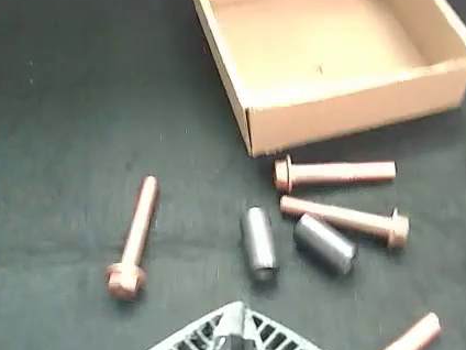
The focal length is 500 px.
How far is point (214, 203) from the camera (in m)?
0.290
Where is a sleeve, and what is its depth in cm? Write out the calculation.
Pixel: (258, 242)
Edge pixels: (253, 206), (264, 280)
Size in the image = sqrt((264 - 253)^2 + (280 - 206)^2) = 75 px
True size ≈ 4.0 cm
Distance from the camera = focal length * true size / size in the image = 500 * 4.0 / 75 = 26.7 cm
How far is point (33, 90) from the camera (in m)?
0.327
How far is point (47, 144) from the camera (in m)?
0.306
